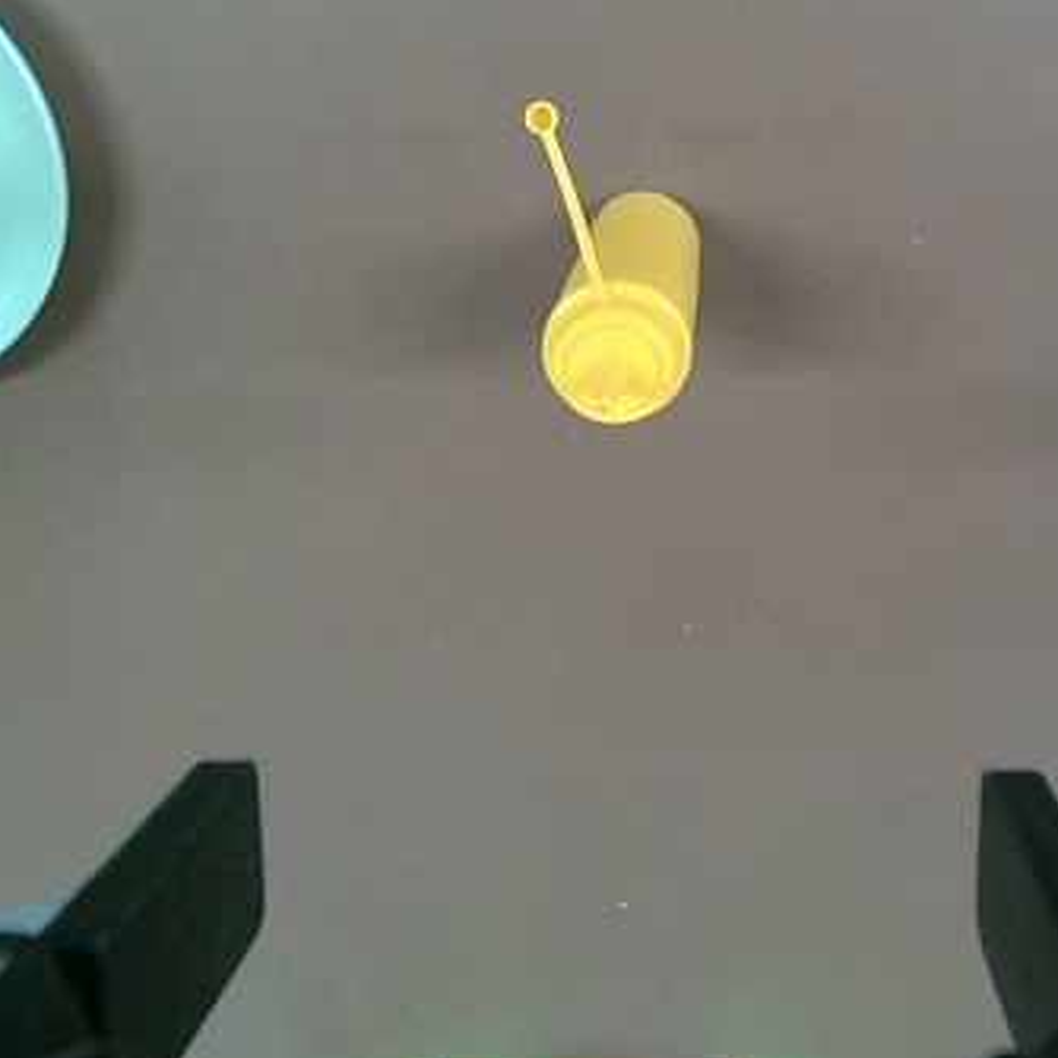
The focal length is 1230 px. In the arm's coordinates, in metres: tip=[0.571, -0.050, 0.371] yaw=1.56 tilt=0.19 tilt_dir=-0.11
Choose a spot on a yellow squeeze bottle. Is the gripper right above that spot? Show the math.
Yellow squeeze bottle: pixel (622, 321)
Going straight down, the gripper lands at: (682, 319)
Gap right in the picture: about -0.017 m
Gap up in the picture: about 0.003 m
Picture right, in the arm's axes = (cos(yaw), sin(yaw)) = (cos(1.56), sin(1.56)) = (0.011, 1.000)
Picture up, in the arm's axes = (-sin(yaw), cos(yaw)) = (-1.000, 0.011)
Move = gap right * picture right + gap up * picture up = -0.017 * (0.011, 1.000) + 0.003 * (-1.000, 0.011) = (-0.003, -0.017) m
Goal = tip + move = (0.571, -0.050) + (-0.003, -0.017) = (0.568, -0.067) m
Length of the move = sqrt((-0.003)^2 + (-0.017)^2) = 0.017 m
Lined up (within 0.02 m)? 0.017 < 0.02, so yes
